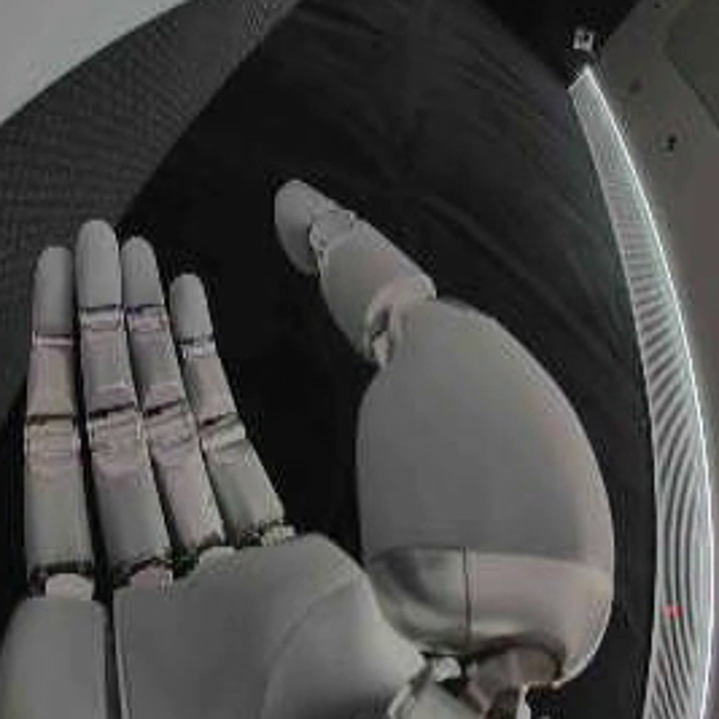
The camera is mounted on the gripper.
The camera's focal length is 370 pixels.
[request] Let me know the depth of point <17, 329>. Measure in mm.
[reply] ~162 mm
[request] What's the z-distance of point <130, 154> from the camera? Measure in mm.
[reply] ~228 mm
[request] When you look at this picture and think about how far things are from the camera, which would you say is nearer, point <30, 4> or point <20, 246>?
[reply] point <30, 4>
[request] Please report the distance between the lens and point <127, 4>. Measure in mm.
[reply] ~130 mm
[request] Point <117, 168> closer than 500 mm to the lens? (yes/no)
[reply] yes
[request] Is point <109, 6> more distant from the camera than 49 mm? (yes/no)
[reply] yes
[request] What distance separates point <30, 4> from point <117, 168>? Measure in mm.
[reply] ~157 mm
